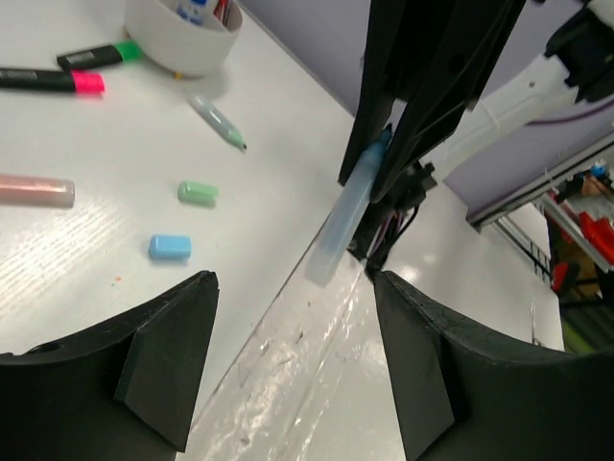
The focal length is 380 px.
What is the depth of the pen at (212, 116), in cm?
53.2
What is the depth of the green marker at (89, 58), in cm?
49.0
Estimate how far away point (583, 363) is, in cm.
4.0
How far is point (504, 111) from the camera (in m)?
0.468
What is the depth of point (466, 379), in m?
0.063
